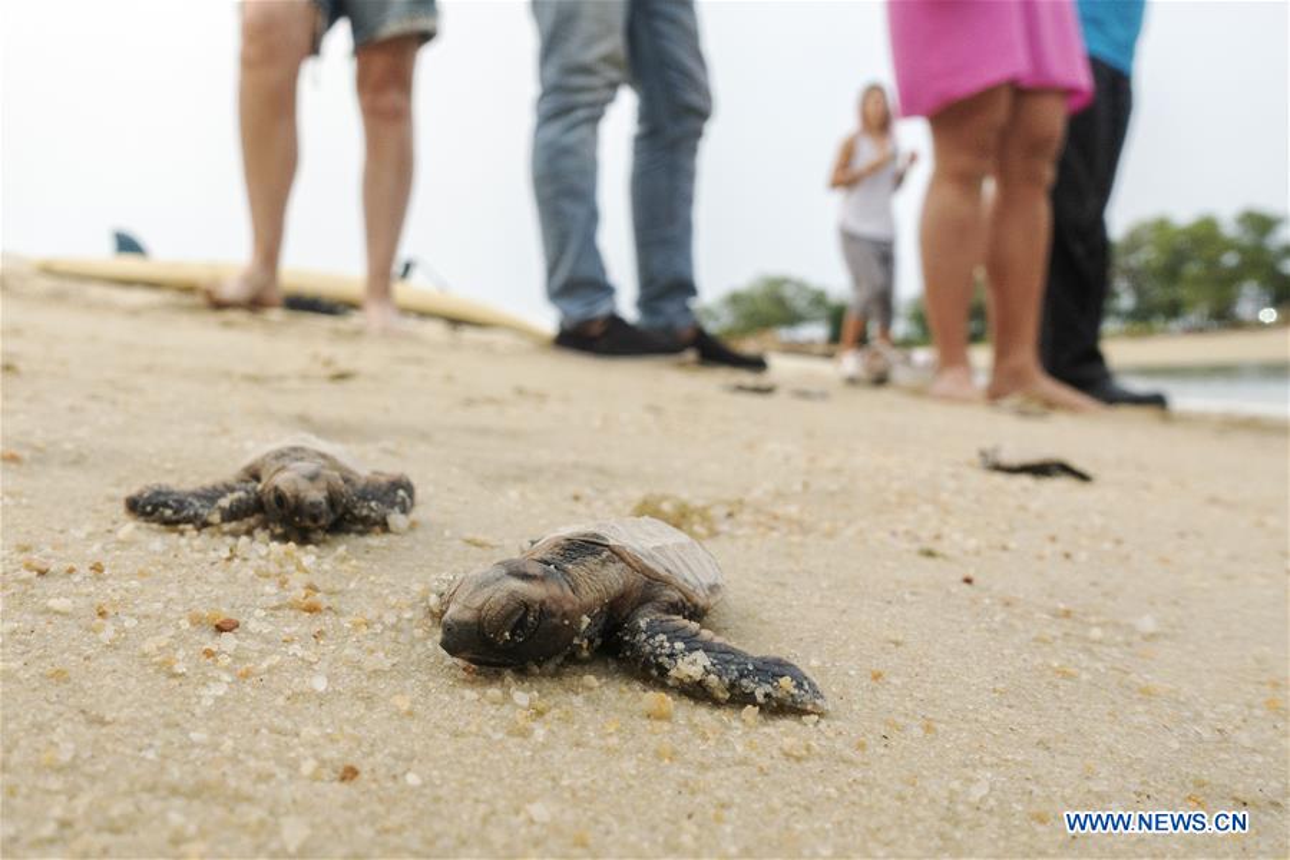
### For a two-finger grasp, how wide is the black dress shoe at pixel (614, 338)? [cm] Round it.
Approximately 9 centimetres

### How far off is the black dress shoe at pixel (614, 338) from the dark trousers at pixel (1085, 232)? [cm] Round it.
Approximately 127 centimetres

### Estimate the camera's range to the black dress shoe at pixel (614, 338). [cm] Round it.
Approximately 304 centimetres

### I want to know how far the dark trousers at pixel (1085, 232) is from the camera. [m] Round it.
Approximately 3.45 metres

